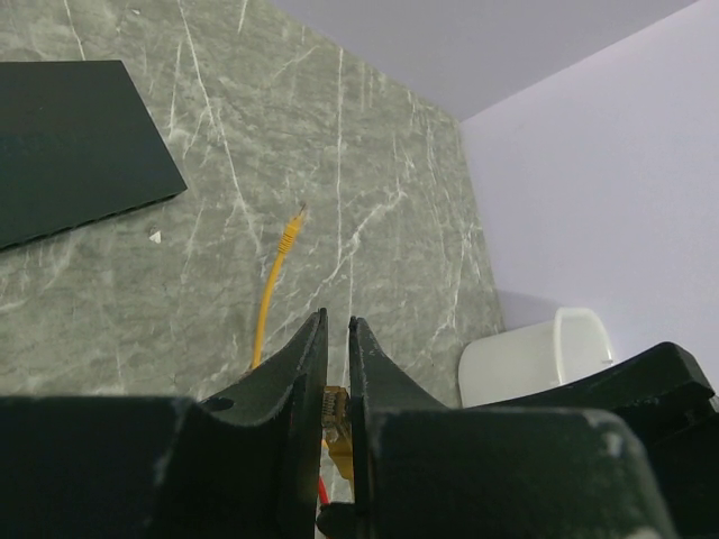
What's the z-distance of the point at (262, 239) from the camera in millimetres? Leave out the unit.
399
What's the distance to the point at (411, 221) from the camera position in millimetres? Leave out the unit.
611
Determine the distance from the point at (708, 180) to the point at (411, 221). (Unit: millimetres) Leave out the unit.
426
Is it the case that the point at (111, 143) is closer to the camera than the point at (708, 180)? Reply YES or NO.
YES
